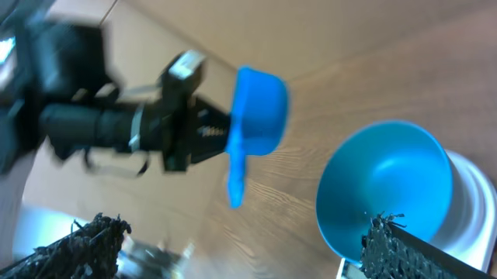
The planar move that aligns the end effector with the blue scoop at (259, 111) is 11 mm to the right and 2 mm up.
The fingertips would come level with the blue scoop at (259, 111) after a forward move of 138 mm.
